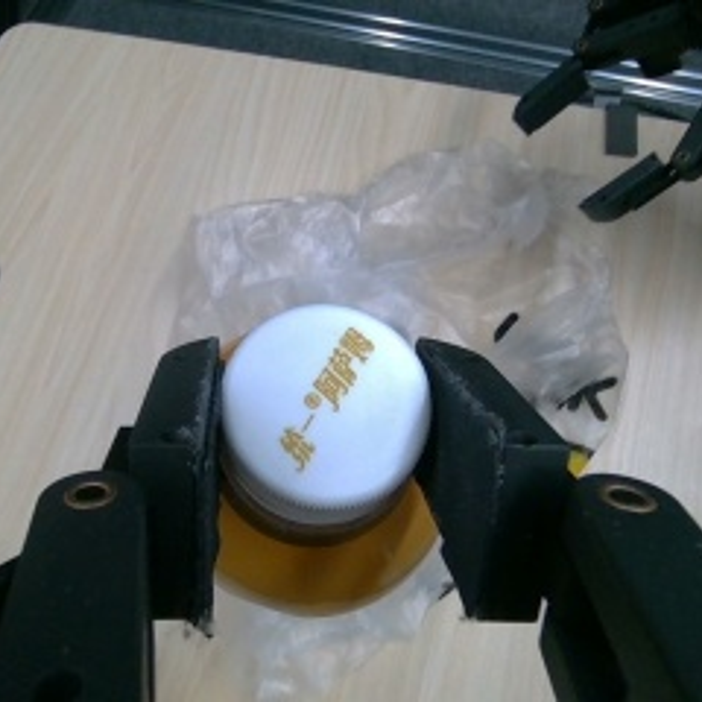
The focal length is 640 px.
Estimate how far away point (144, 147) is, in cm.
49.2
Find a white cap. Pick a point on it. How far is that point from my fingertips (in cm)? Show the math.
Where the fingertips would meet: at (317, 393), depth ≈ 11.4 cm
White cap: at (326, 378), depth ≈ 9.3 cm
Ahead = object depth − fingertip depth = 9.3 − 11.4 = -2.1 cm
Right of the fingertips ≈ 0.0 cm
Down from the fingertips ≈ -0.3 cm
Distance = √(ahead² + right² + down²) = √((-2.1)² + 0.0² + (-0.3)²) = 2.1 cm
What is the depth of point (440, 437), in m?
0.09
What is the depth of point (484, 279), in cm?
42.2
